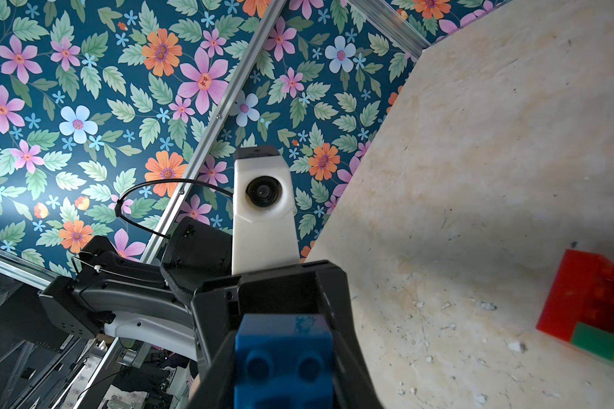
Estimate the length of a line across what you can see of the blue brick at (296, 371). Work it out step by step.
Real span ≈ 2.8 cm
Opposite edges: (235, 371), (332, 371)
Span in pixels = 332 − 235 = 97 px
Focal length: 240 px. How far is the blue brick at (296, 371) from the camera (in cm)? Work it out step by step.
Depth = focal length × real span / span in pixels = 240 × 2.8 / 97 = 6.9 cm
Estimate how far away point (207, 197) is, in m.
0.674
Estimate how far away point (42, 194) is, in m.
0.600
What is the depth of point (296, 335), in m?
0.071
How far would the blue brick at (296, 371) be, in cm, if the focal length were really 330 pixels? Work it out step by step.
Depth = focal length × real span / span in pixels = 330 × 2.8 / 97 = 9.5 cm
